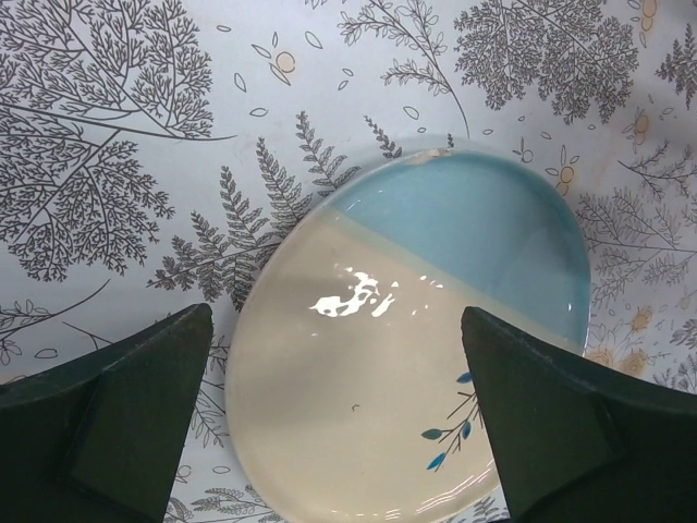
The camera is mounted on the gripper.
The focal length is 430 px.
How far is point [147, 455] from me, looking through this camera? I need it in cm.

10.2 cm

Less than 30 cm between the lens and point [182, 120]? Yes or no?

yes

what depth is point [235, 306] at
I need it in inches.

7.1 in

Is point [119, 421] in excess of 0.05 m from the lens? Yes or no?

yes

